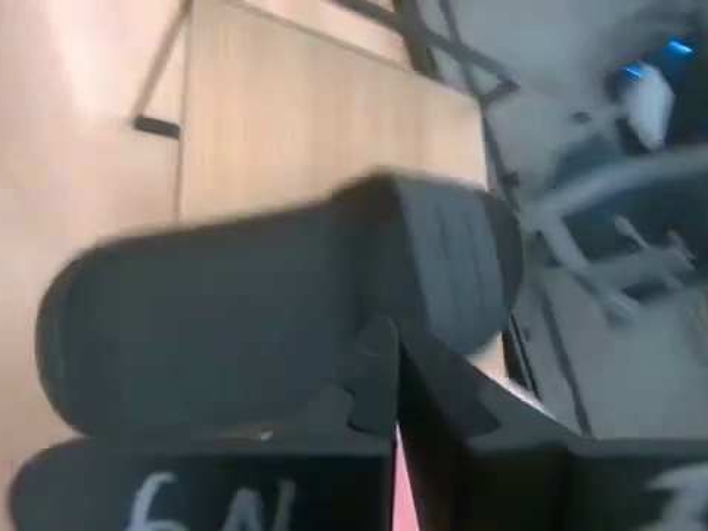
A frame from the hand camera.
<question>So how far away from us is the shelved black slide at (283, 325) in this picture (cm)? Round it. Leave out the unit.</question>
<answer>19</answer>
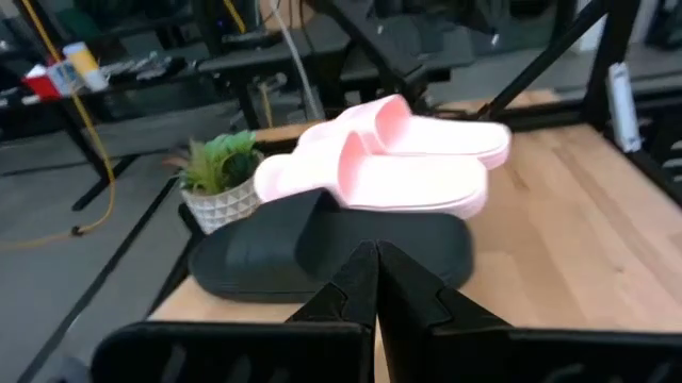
<question>So how far away from us is the potted plant at (221, 181) in this picture (cm)? Round it. Leave out the unit.</question>
<answer>49</answer>
